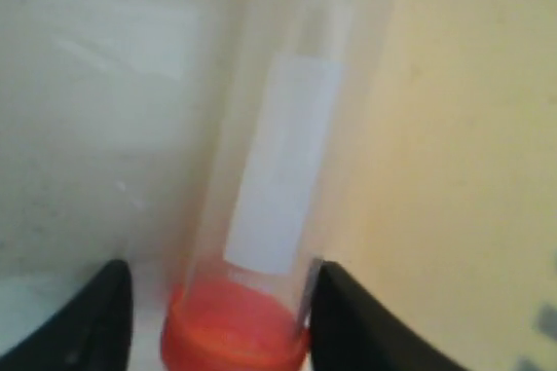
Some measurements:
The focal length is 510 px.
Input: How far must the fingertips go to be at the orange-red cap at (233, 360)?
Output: 2.2cm
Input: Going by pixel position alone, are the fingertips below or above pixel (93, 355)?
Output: above
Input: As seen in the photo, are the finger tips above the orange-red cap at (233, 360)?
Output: yes
